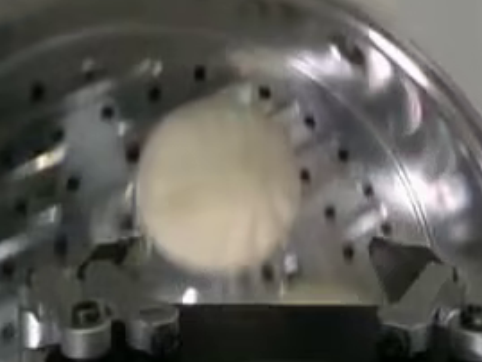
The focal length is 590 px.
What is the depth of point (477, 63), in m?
0.516
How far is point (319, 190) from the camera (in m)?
0.300
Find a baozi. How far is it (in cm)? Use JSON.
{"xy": [212, 190], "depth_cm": 25.2}
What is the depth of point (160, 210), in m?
0.258
